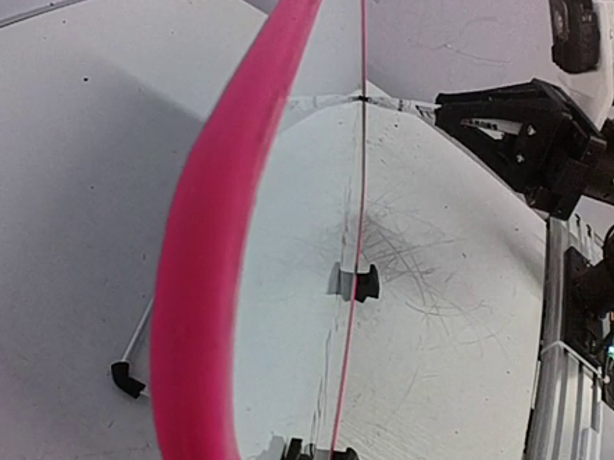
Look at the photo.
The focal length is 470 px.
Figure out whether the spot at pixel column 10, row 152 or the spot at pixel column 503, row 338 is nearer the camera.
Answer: the spot at pixel column 10, row 152
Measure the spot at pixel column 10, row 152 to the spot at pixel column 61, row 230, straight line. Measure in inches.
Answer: 3.7 inches
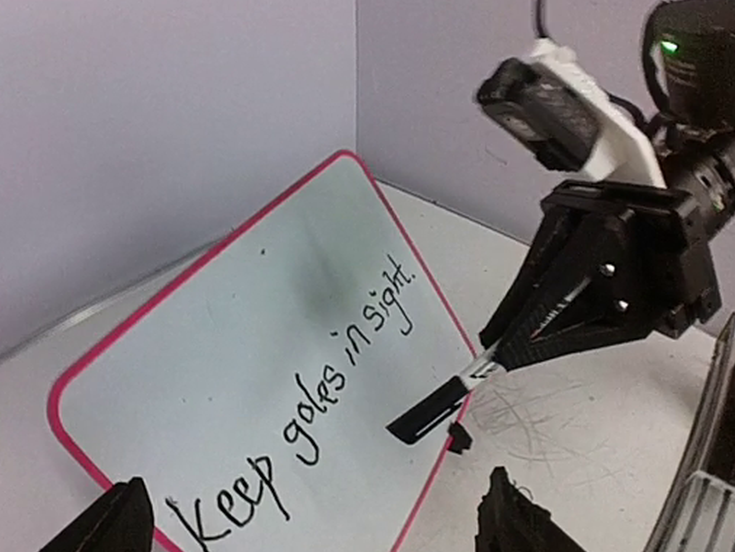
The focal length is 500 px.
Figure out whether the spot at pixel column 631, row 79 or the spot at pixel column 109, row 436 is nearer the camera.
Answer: the spot at pixel column 109, row 436
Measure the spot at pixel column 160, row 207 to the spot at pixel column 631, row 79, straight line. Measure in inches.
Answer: 27.3 inches
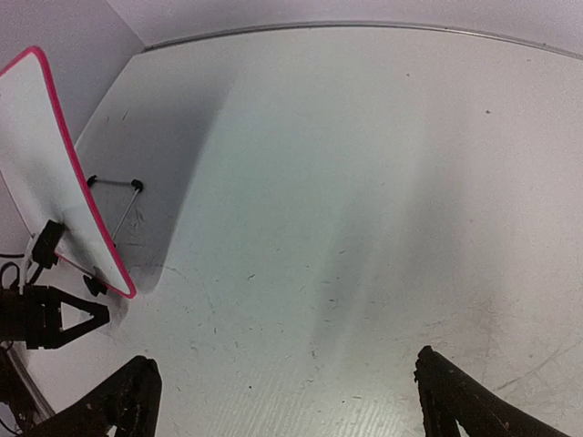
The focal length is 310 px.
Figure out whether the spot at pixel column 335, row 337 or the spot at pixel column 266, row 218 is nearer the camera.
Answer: the spot at pixel column 335, row 337
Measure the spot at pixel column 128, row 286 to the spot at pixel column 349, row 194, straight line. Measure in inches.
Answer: 9.7 inches
